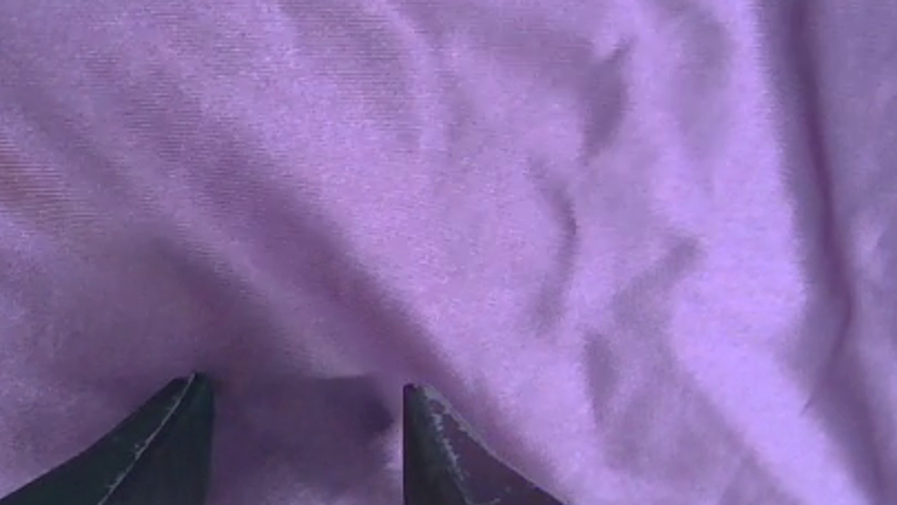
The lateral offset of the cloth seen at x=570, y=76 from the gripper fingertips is 4.9 centimeters right.
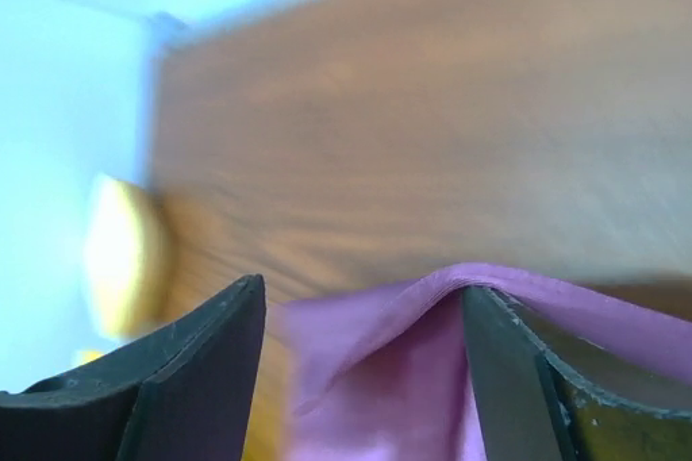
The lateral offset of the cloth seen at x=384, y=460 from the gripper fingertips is 1.0 centimeters right.
